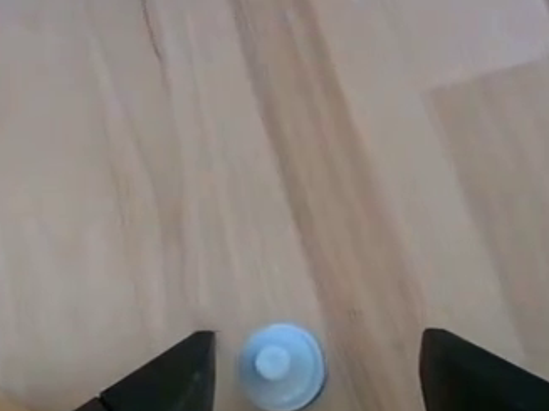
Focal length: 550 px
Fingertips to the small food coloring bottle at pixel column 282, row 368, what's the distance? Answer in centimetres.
1.3 centimetres
